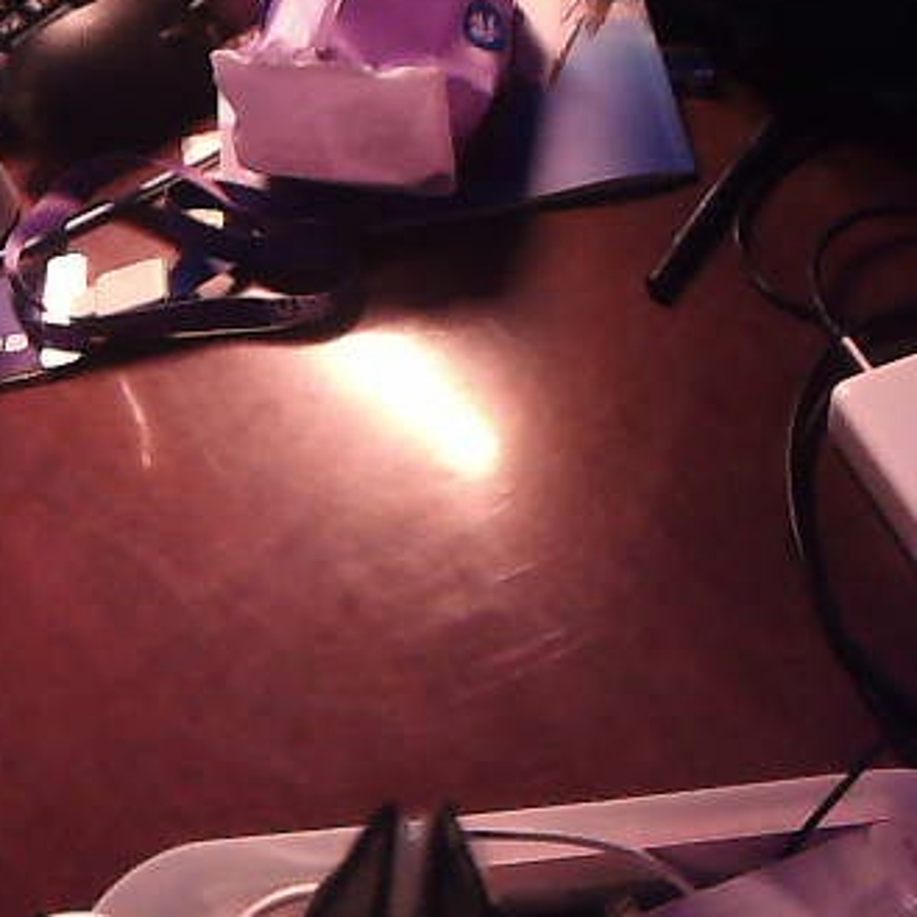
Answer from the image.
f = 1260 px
Question: Relative to my gripper, is the crumpled pink-purple packet at <372, 32> on the left or the right? Answer in a sentence.
Answer: In the photo, the crumpled pink-purple packet at <372, 32> is found to the left of the gripper.

Question: In gripper-forward terms, how far away is the crumpled pink-purple packet at <372, 32> from the tips? A rough figure will do. Answer in a sentence.
Answer: The approach depth from the fingertips to the crumpled pink-purple packet at <372, 32> is about 44 cm.

